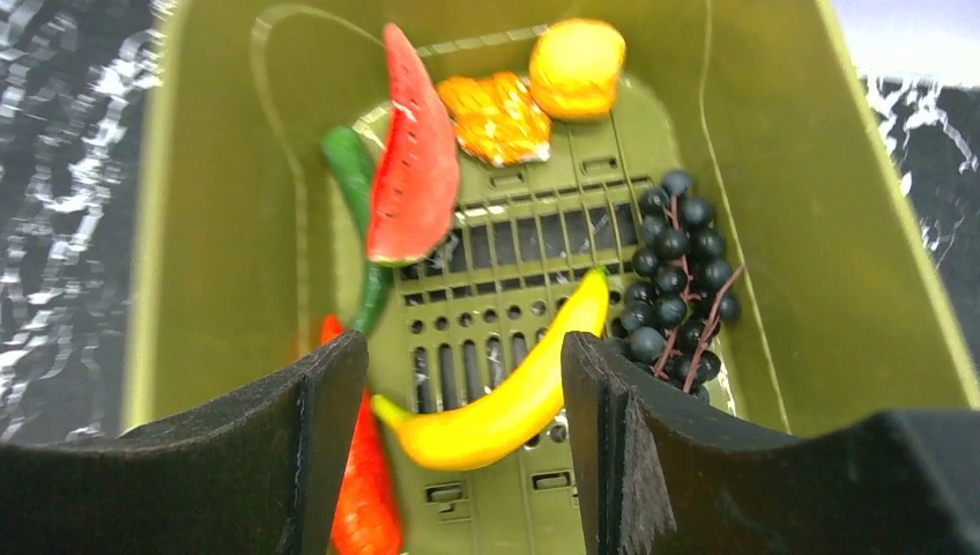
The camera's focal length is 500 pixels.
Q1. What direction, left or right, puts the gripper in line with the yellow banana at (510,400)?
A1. right

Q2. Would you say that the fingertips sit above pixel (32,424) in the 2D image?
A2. yes

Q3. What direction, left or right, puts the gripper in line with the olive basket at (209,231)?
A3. left

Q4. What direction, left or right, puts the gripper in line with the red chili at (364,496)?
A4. left

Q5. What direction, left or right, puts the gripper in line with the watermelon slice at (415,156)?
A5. left

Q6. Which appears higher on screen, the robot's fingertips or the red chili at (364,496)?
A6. the robot's fingertips

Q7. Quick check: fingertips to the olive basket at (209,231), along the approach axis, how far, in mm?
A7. 79 millimeters

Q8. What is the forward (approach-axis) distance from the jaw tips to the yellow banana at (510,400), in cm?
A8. 4.2 centimeters

